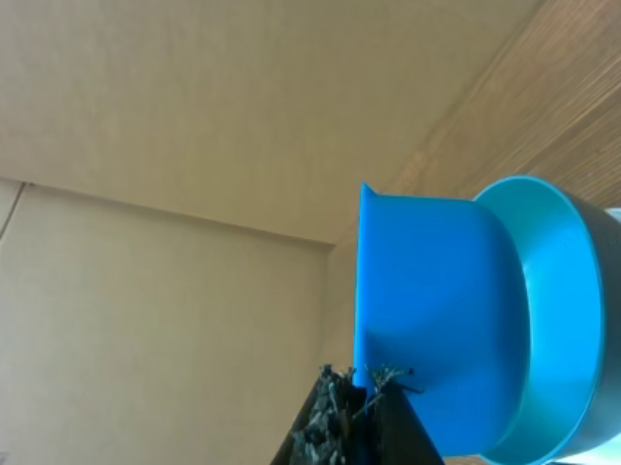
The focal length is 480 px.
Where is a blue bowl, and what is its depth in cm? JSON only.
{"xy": [601, 345], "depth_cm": 20.6}
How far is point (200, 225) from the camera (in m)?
0.99
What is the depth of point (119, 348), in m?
0.85
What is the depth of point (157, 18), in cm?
50.5
